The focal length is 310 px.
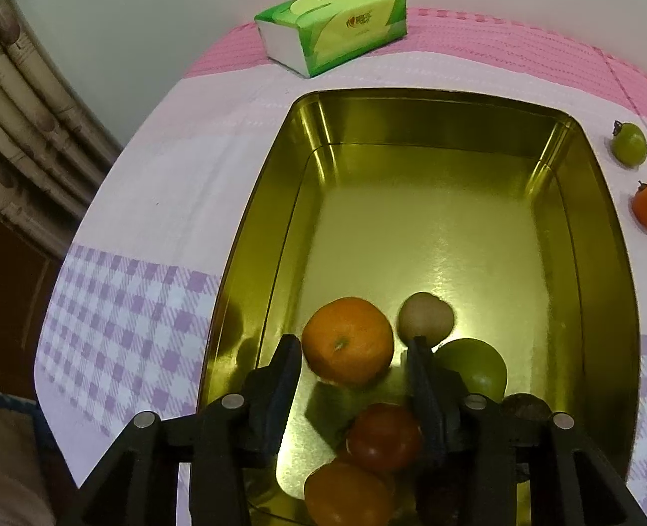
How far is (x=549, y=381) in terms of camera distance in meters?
0.112

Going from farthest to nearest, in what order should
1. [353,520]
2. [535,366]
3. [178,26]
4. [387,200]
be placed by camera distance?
1. [178,26]
2. [387,200]
3. [535,366]
4. [353,520]

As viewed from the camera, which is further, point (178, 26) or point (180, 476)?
point (178, 26)

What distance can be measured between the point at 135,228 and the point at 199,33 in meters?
0.434

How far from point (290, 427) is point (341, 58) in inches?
11.75

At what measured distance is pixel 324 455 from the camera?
4.93 inches

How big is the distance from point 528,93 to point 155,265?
0.333 m

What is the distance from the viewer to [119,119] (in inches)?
27.16

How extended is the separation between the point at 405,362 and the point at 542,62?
333 millimetres

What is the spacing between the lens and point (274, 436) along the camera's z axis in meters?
0.073

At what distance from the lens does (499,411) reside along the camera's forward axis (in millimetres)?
66

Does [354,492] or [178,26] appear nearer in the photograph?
[354,492]

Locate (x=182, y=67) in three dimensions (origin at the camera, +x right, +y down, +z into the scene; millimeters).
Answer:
(-302, -398, 489)

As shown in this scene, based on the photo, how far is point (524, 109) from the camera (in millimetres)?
131

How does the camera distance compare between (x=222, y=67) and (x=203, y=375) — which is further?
(x=222, y=67)

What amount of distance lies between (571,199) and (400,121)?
11.6 cm

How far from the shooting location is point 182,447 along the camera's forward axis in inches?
2.58

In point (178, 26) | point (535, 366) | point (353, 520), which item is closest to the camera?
point (353, 520)

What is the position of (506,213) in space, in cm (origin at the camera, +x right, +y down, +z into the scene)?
(10.5, -2.9, 15.3)

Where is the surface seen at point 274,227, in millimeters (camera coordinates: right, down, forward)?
(-26, -18, 158)

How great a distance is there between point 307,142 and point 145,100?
0.695 m

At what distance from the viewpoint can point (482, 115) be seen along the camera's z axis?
146 mm

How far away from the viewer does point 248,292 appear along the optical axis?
0.137 m
